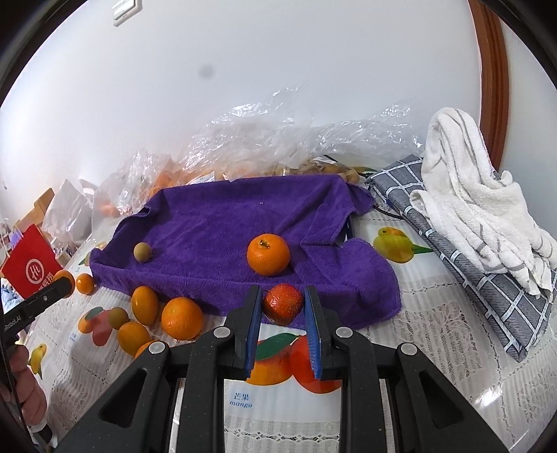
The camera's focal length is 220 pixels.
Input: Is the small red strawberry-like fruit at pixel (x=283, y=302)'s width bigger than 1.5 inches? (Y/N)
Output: N
